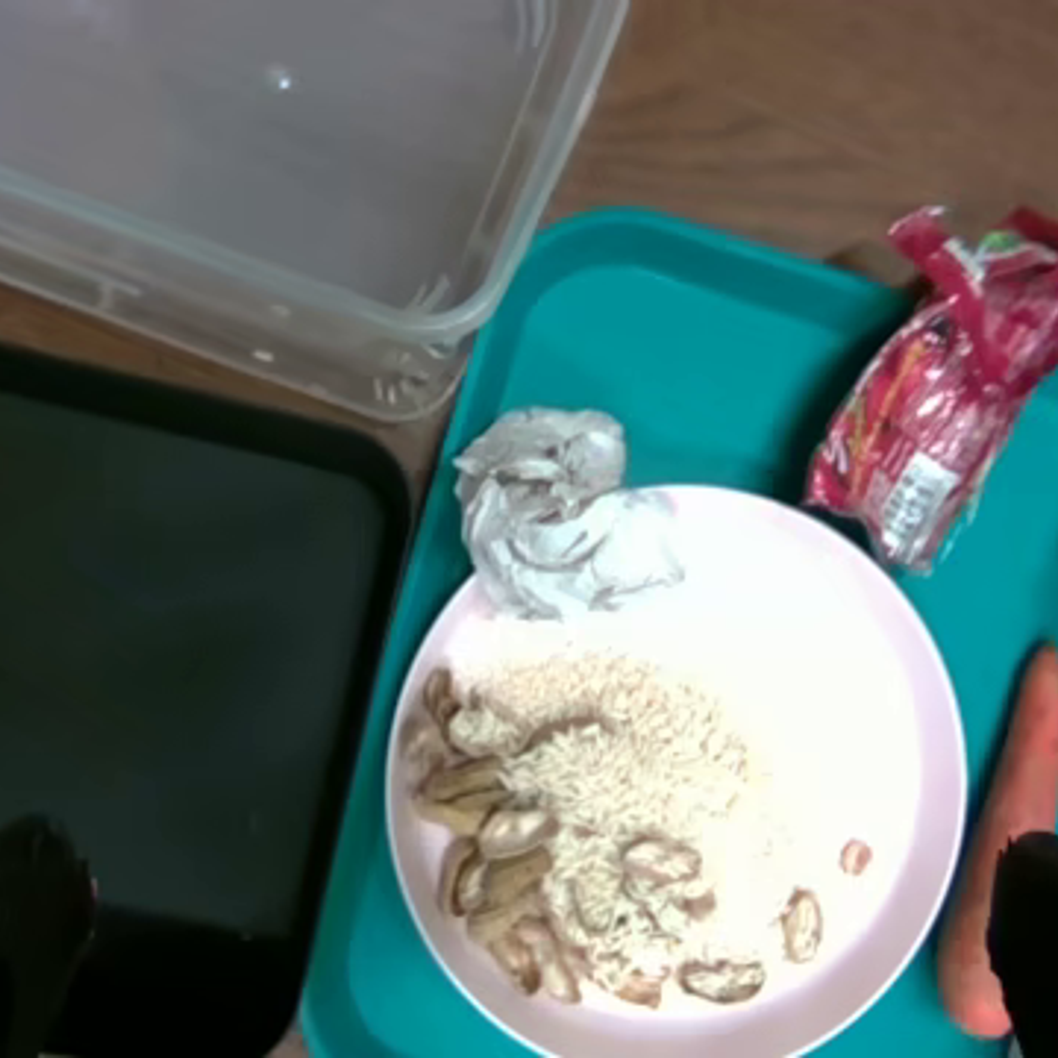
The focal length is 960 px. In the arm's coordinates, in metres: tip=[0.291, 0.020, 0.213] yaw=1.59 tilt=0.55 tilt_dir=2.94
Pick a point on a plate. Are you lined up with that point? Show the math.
Plate: pixel (789, 618)
Spot straight below the gripper: (449, 691)
Error right in the picture ≈ 0.110 m
Error up in the picture ≈ 0.024 m
Picture right, in the arm's axes = (cos(yaw), sin(yaw)) = (cos(1.59), sin(1.59)) = (-0.019, 1.000)
Picture up, in the arm's axes = (-sin(yaw), cos(yaw)) = (-1.000, -0.019)
Move = error right × picture right + error up × picture up = 0.110 × (-0.019, 1.000) + 0.024 × (-1.000, -0.019) = (-0.026, 0.110) m
Target = tip + move = (0.291, 0.020) + (-0.026, 0.110) = (0.265, 0.130) m
Distance to move = √((-0.026)² + 0.110²) = 0.113 m
Lined up (within 0.02 m)? 0.113 ≥ 0.02, so no
